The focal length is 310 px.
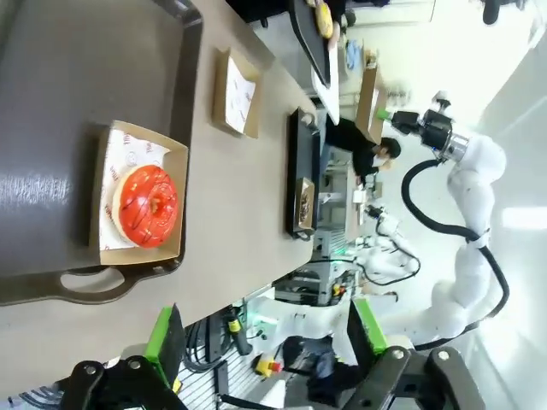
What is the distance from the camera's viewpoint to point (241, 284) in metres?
0.633

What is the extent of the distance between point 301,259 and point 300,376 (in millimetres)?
3055

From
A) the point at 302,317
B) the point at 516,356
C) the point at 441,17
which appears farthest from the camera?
the point at 441,17

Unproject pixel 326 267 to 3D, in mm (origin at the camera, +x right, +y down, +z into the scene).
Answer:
(421, 467, 2391)

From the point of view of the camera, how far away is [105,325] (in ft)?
1.000

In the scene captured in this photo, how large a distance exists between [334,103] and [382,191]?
3.556m

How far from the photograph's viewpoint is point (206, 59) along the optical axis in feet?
1.555

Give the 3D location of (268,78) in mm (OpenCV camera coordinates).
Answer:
(-10, -323, 718)

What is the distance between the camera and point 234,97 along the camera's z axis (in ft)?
1.880

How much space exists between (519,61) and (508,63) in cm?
26.1

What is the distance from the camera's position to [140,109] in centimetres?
34.6

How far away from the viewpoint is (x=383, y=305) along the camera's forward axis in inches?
94.65

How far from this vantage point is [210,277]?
1.714 ft

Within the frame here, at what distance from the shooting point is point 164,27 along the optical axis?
0.365 metres

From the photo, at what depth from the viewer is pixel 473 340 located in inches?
131.52

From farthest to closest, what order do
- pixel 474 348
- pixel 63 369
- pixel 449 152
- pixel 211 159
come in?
pixel 474 348 → pixel 449 152 → pixel 211 159 → pixel 63 369

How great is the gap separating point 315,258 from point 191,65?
2.169m

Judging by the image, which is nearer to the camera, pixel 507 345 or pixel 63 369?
pixel 63 369

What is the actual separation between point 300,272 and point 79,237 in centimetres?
240.6

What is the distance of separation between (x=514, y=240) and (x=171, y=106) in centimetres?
349.8

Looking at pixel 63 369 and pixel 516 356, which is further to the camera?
pixel 516 356

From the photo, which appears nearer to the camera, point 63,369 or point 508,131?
point 63,369

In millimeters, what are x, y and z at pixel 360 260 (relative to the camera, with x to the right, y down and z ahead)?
(748, 447, 2549)
